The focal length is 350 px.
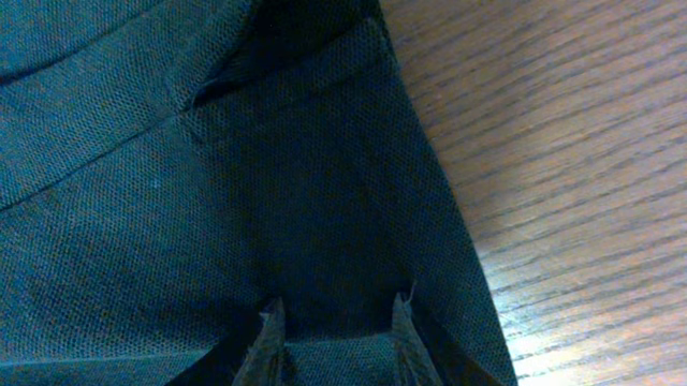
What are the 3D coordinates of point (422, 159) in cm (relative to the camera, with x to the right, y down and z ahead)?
(1.9, -0.8, 8.1)

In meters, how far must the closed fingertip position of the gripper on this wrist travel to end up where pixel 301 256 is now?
0.021

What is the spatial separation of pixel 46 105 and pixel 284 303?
7.8 cm

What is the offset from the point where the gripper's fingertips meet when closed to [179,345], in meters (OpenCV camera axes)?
(-0.045, 0.008, 0.002)

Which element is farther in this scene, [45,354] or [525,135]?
[45,354]

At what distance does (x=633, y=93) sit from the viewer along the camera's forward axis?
0.247 ft

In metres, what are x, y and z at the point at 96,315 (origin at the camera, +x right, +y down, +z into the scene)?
(-0.069, 0.035, 0.097)

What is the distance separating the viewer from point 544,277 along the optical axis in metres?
0.089

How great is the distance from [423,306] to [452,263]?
14 mm

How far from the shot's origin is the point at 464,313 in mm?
87

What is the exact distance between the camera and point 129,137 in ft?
0.284

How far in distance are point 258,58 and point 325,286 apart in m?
0.058

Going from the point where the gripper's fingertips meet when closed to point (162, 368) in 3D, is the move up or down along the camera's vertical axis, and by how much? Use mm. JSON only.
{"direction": "down", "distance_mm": 19}

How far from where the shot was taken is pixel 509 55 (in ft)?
0.249

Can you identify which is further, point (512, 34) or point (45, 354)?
point (45, 354)

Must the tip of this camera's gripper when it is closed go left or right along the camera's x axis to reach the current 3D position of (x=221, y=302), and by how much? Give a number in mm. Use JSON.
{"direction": "left", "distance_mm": 32}

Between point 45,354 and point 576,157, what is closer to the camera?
point 576,157

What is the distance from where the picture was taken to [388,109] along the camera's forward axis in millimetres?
78

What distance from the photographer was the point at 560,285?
0.089m

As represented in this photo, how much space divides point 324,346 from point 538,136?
75mm

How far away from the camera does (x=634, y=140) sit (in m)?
0.078

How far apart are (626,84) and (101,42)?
120 mm

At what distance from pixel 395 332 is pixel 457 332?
16 millimetres

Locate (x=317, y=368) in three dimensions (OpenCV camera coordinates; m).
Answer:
(-0.006, 0.050, 0.097)

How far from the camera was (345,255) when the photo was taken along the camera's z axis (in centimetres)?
8.8
